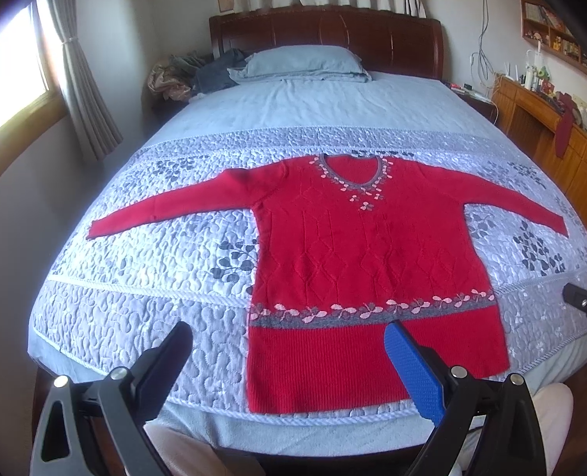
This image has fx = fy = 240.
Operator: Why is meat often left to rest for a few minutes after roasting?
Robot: Resting lets the juices settle back into the meat so fewer run out when it is cut.
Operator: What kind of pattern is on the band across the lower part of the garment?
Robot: The band has a row of small flower and leaf shapes along it.
Operator: Which is nearer to us in this shot, the wide bed at pixel (327,118) or the grey-trimmed neckline at pixel (351,172)? Answer in a sentence.
Robot: Out of the wide bed at pixel (327,118) and the grey-trimmed neckline at pixel (351,172), closest to the camera is the grey-trimmed neckline.
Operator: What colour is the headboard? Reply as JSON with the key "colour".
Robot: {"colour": "brown"}
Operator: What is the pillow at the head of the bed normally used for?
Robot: It is used to support a person's head while they sleep or rest.
Operator: Determine the distance from the grey-trimmed neckline at pixel (351,172) to the red sweater at pixel (366,254). [millimetres] Answer in a sentence.
Robot: The straight-line distance between the grey-trimmed neckline at pixel (351,172) and the red sweater at pixel (366,254) is 269 mm.
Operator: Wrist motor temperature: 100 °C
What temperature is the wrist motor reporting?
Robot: 100 °C
